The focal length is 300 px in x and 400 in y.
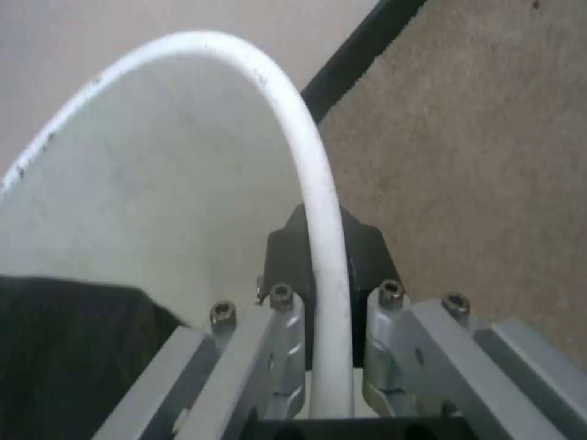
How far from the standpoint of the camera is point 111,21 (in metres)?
0.29

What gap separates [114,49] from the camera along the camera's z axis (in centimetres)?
30.4

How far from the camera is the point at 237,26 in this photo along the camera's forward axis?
1.141 ft

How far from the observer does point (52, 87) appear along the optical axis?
0.959ft
